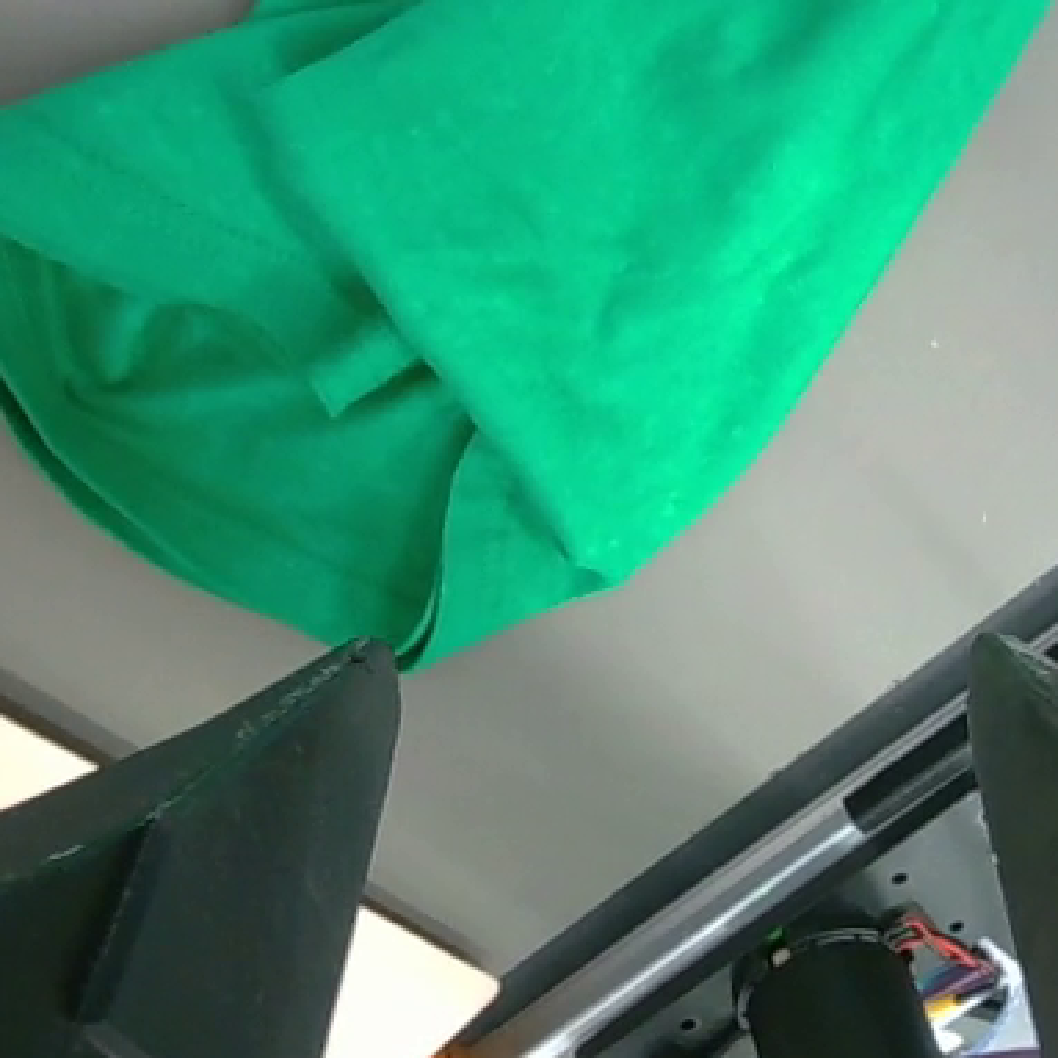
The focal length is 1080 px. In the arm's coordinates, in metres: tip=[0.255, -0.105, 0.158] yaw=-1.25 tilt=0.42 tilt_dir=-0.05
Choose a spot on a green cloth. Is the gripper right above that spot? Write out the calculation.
Green cloth: pixel (396, 296)
Spot straight below the gripper: (600, 371)
Offset right in the image ~ -0.044 m
Offset up in the image ~ 0.022 m
Image right, in the arm's axes = (cos(yaw), sin(yaw)) = (cos(-1.25), sin(-1.25)) = (0.315, -0.949)
Image up, in the arm's axes = (-sin(yaw), cos(yaw)) = (0.949, 0.315)
Move = offset right * image right + offset up * image up = -0.044 * (0.315, -0.949) + 0.022 * (0.949, 0.315) = (0.007, 0.049) m
New position = tip + move = (0.255, -0.105) + (0.007, 0.049) = (0.262, -0.056) m
Length of the move = sqrt(0.007**2 + 0.049**2) = 0.049 m
Lined up (within 0.02 m)? 0.049 >= 0.02, so no
